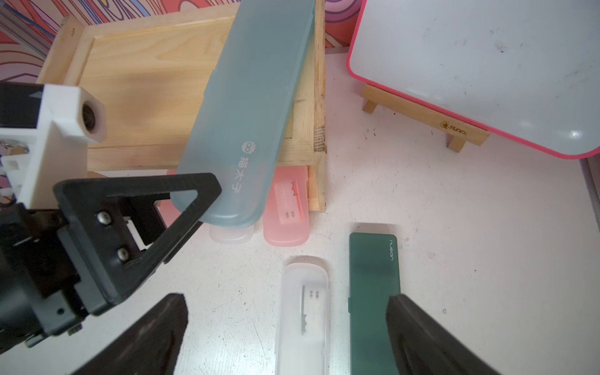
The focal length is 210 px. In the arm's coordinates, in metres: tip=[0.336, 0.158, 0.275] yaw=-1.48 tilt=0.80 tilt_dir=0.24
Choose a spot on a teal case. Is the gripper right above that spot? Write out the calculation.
Teal case: at (238, 130)
Spot straight below the gripper: (314, 277)
Offset right in the picture ≈ -0.047 m
Offset up in the picture ≈ 0.109 m
Picture right, in the arm's axes = (cos(yaw), sin(yaw)) = (cos(-1.48), sin(-1.48)) = (0.091, -0.996)
Picture up, in the arm's axes = (-sin(yaw), cos(yaw)) = (0.996, 0.091)
Move = offset right × picture right + offset up × picture up = -0.047 × (0.091, -0.996) + 0.109 × (0.996, 0.091) = (0.104, 0.057) m
New position = tip + move = (0.336, 0.158) + (0.104, 0.057) = (0.440, 0.215) m
Length of the move = √(0.104² + 0.057²) = 0.119 m
Lined up (within 0.02 m)? 0.119 ≥ 0.02, so no
